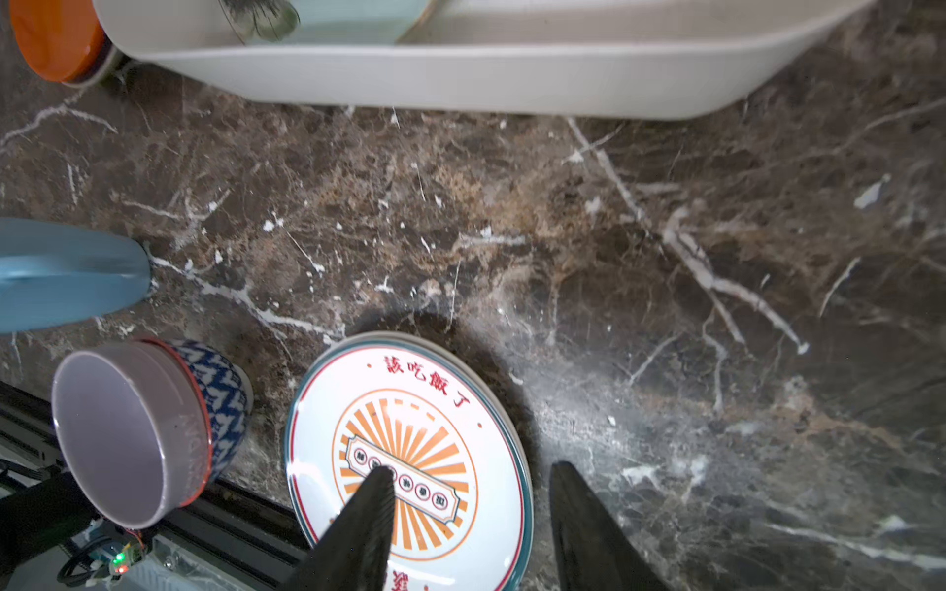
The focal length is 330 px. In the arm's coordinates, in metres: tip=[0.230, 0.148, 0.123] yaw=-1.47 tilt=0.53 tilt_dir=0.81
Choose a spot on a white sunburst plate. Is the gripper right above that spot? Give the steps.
White sunburst plate: at (392, 405)
Where the gripper would land: (536, 367)
Error right in the picture ≈ -0.096 m
Error up in the picture ≈ -0.032 m
Picture right, in the arm's axes = (cos(yaw), sin(yaw)) = (cos(-1.47), sin(-1.47)) = (0.101, -0.995)
Picture up, in the arm's axes = (-sin(yaw), cos(yaw)) = (0.995, 0.101)
Move = error right × picture right + error up × picture up = -0.096 × (0.101, -0.995) + (-0.032) × (0.995, 0.101) = (-0.042, 0.092) m
Target = tip + move = (0.230, 0.148) + (-0.042, 0.092) = (0.188, 0.240) m
Distance to move = √((-0.042)² + 0.092²) = 0.101 m
Lined up (within 0.02 m)? 0.101 ≥ 0.02, so no
